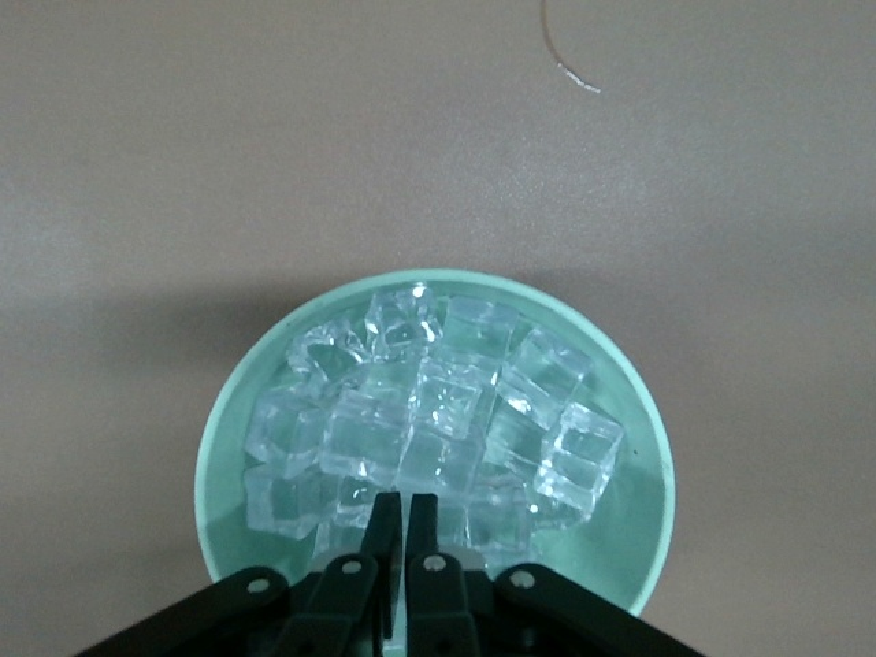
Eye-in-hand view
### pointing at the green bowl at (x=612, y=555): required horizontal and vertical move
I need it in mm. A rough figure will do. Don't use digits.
right by sixty-three millimetres / down by eight millimetres

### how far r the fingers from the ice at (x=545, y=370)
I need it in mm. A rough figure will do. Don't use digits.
sixty-four millimetres

